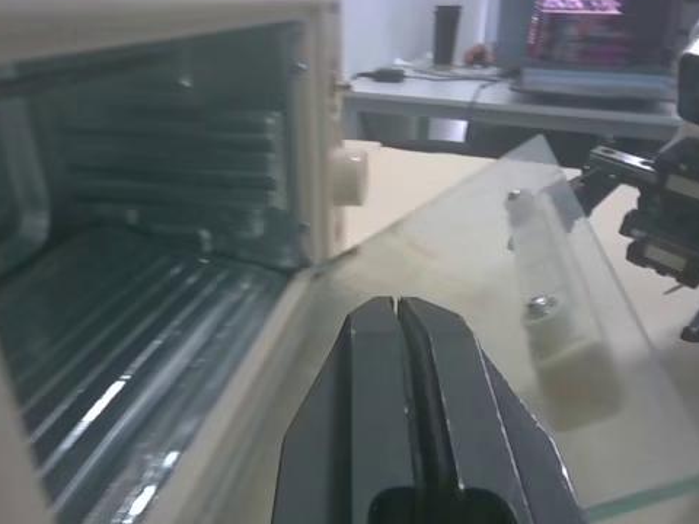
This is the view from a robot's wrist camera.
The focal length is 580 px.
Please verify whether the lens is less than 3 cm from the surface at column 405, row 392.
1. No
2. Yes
1. No
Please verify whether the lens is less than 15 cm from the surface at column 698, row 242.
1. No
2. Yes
1. No
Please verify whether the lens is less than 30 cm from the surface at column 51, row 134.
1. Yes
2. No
2. No
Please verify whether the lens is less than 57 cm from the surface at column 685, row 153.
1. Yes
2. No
1. Yes
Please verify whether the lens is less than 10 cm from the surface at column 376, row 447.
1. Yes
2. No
1. Yes
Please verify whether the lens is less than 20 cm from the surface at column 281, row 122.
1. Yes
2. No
2. No
